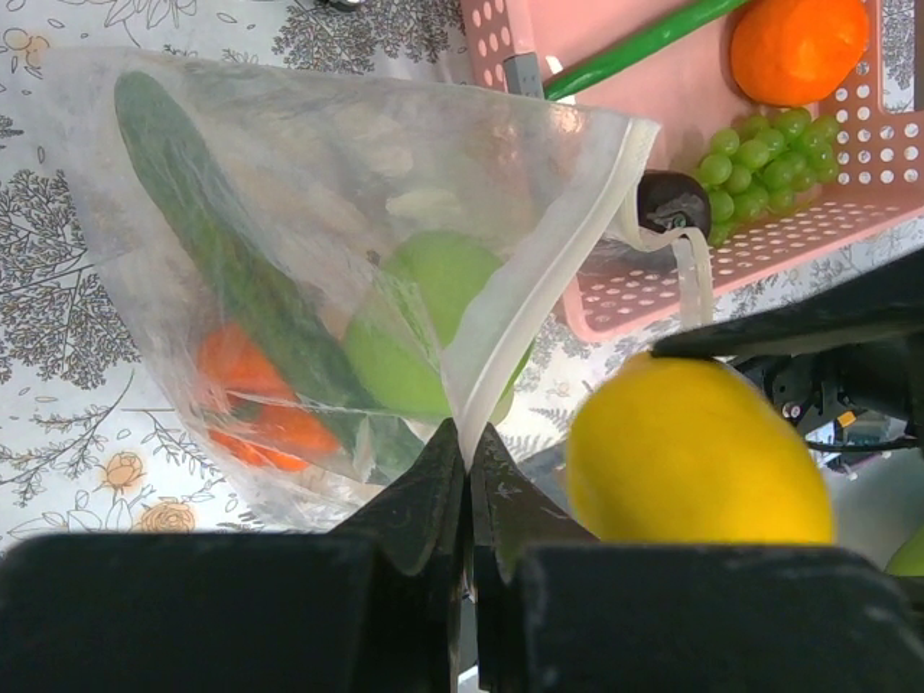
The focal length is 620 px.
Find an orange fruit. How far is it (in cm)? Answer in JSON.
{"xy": [799, 36], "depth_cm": 37.9}
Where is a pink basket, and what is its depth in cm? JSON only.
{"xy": [674, 90], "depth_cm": 40.7}
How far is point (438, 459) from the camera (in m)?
0.114
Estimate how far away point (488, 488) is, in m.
0.099
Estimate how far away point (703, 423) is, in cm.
13.5
